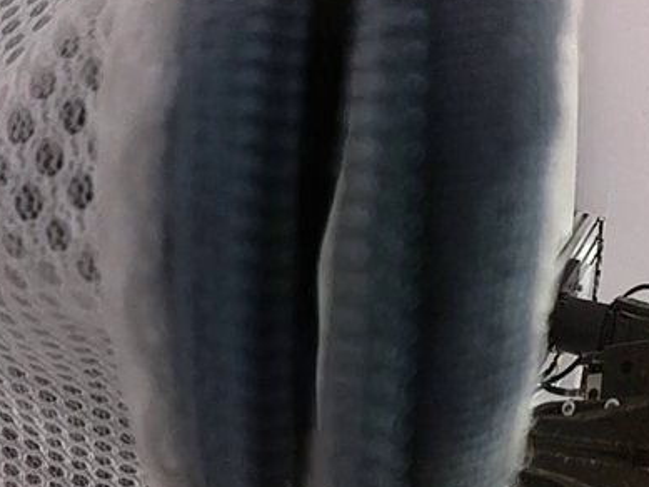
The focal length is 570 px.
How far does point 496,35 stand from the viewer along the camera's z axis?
5.3 centimetres

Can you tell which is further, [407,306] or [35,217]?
[35,217]

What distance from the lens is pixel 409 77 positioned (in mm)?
55

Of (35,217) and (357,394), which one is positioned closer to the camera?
(357,394)

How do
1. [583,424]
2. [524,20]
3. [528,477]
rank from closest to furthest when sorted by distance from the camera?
[524,20] < [583,424] < [528,477]

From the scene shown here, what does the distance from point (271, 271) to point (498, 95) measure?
30 mm

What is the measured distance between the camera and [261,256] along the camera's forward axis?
61 millimetres

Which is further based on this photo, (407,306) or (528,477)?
(528,477)

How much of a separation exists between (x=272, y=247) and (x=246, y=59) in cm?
2.0

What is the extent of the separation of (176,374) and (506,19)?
54 millimetres

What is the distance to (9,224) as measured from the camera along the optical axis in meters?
0.09

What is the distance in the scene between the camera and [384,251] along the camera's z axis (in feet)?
0.19

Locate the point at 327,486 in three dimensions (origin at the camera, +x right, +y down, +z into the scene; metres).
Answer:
(0.000, 0.029, 0.063)

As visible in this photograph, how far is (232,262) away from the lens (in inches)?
2.40

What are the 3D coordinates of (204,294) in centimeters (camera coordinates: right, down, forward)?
(-1.3, 0.6, 6.2)

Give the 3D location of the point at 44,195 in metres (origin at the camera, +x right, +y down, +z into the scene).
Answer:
(-0.044, -0.007, 0.083)

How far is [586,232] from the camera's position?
67.8 centimetres

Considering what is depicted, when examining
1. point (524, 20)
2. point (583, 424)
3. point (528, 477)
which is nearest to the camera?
point (524, 20)

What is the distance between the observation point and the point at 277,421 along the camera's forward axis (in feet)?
0.21

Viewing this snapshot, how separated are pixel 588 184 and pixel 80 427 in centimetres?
70.2

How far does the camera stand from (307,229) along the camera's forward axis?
6.2cm

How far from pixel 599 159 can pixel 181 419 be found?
70.4cm

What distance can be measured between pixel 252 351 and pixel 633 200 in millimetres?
715
